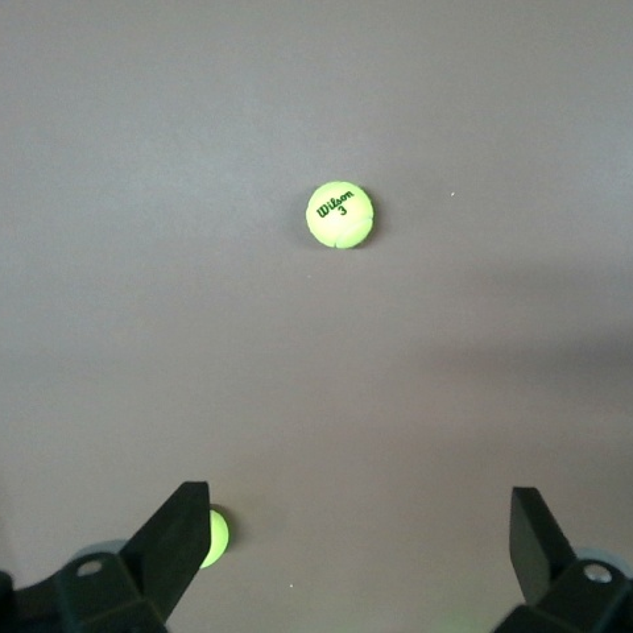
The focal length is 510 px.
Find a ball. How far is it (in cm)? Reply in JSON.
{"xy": [340, 211], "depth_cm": 50.8}
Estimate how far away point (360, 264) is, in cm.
58.0
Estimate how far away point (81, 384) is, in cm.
61.5
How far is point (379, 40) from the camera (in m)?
0.53
